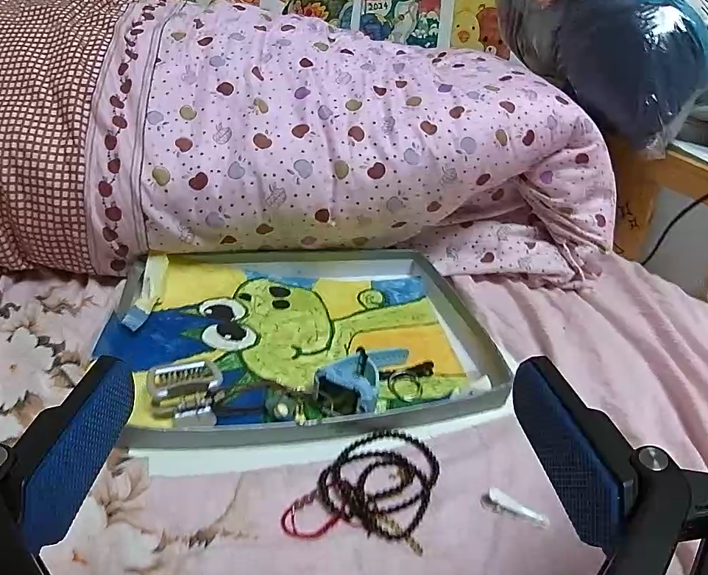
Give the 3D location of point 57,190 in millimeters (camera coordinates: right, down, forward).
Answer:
(-306, -93, 387)

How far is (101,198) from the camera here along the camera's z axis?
0.406 m

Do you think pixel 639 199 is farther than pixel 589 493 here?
Yes

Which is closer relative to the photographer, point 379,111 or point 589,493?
point 589,493

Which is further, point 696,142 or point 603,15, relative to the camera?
point 696,142

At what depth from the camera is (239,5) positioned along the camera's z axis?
554mm

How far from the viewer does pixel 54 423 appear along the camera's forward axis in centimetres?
7.3

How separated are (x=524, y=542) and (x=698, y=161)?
0.586 metres

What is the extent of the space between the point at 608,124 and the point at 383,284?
0.439 metres

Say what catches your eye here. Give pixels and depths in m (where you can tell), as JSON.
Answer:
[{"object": "small white clip", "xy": [514, 508], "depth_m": 0.300}, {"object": "dark bead necklace", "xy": [380, 486]}, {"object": "rolled quilt", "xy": [317, 133], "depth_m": 0.466}, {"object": "bed", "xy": [611, 339], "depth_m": 0.476}, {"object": "tray", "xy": [472, 324], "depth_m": 0.467}, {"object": "silver hair clip", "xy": [185, 387], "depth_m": 0.323}]

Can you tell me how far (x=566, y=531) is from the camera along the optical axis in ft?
0.913

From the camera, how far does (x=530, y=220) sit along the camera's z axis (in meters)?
0.624

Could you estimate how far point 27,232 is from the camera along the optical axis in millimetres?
402

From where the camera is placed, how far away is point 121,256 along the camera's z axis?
449 mm

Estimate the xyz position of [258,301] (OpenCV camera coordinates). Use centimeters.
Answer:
(-10.5, 1.7, 49.5)

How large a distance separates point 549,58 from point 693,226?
15.38 inches

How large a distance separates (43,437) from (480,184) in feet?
1.694

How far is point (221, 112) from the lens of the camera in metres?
0.453
